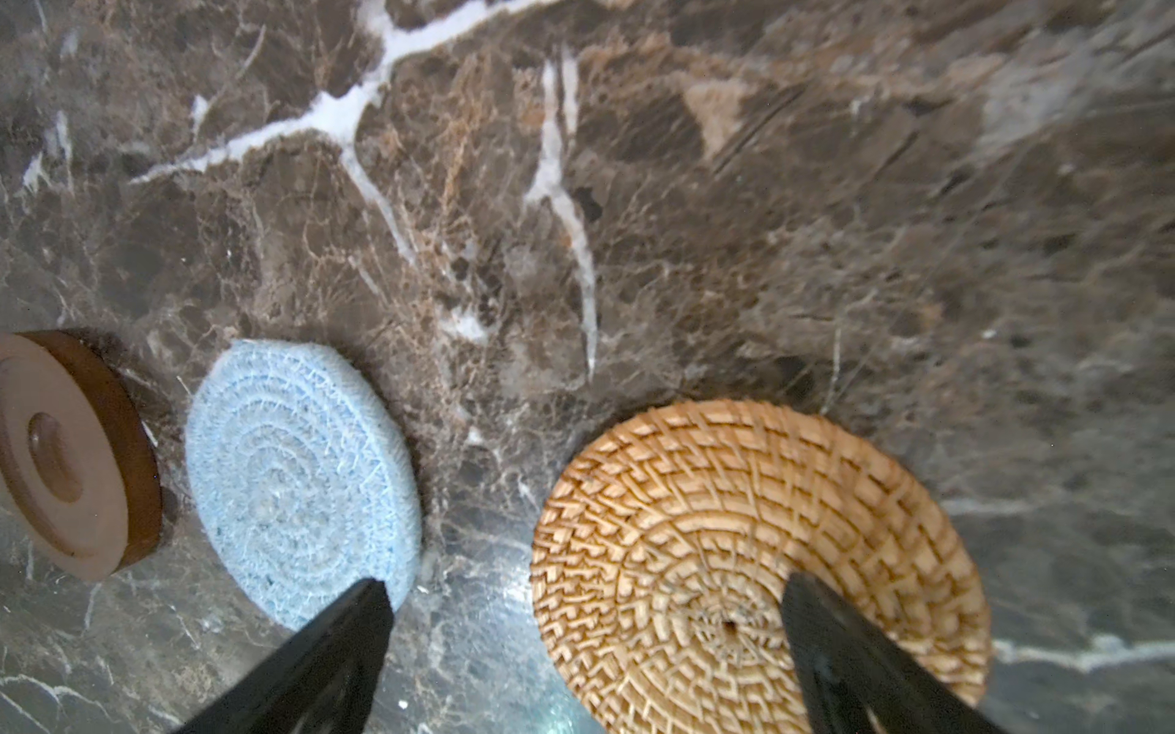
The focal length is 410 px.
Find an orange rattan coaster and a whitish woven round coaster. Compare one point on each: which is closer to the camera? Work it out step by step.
Orange rattan coaster: at (716, 495), depth ≈ 9.8 cm
Whitish woven round coaster: at (299, 465), depth ≈ 14.0 cm
Comparison: 9.8 < 14.0
Closer: orange rattan coaster
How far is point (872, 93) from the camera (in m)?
0.080
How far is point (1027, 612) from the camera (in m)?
0.088
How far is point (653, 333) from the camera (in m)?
0.102
